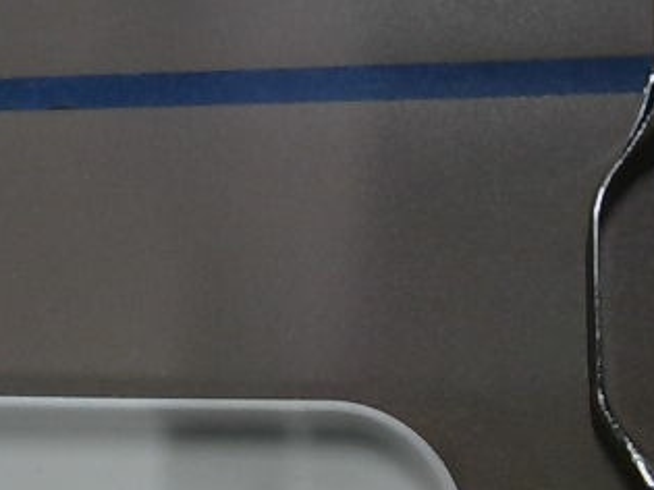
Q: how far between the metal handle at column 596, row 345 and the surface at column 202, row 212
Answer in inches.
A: 4.3 inches
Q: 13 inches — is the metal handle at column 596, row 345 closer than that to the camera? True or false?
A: True
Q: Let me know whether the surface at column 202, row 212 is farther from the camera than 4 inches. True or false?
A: True
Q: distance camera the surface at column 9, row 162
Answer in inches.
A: 10.9 inches
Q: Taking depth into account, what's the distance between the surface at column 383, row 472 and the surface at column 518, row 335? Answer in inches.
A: 1.9 inches
